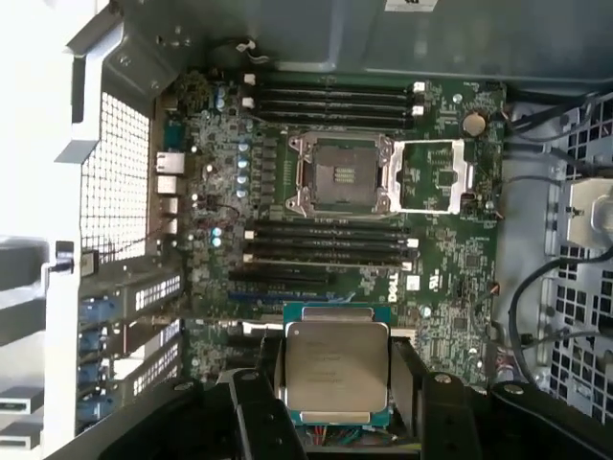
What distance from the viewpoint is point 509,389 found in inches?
4.17

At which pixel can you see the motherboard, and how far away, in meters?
[450,260], 0.350 meters

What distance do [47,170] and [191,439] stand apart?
37.5cm

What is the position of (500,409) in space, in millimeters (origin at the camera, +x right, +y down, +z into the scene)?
(53, 48, 103)

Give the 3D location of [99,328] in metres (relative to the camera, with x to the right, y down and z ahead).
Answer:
(-0.130, 0.058, 0.234)

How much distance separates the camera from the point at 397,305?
0.35 metres

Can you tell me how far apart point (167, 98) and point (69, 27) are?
4.91 inches

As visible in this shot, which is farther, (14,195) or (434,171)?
(14,195)

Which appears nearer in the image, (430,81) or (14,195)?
(430,81)

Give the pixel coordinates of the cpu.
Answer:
(335, 368)

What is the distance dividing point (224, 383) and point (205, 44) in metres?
0.28

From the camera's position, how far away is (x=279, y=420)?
0.09 m

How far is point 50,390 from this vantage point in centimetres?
20.1

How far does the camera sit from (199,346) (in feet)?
1.16

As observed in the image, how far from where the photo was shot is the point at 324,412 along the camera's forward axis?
0.16m

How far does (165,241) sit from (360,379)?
0.24 metres

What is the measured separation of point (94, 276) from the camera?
0.726ft

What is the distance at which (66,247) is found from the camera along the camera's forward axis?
0.652 feet

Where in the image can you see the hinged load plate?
(431, 176)
